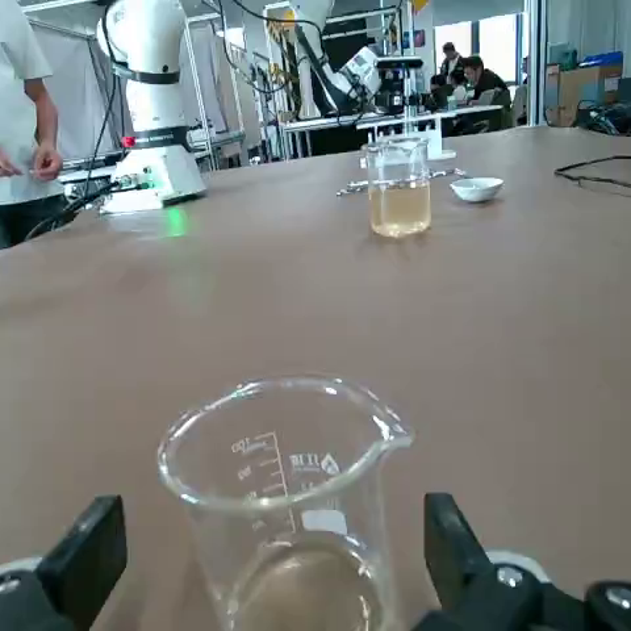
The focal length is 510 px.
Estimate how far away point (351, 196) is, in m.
0.868
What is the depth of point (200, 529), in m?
0.195
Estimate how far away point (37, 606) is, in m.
0.090
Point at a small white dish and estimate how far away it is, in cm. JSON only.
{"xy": [472, 189], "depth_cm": 67.1}
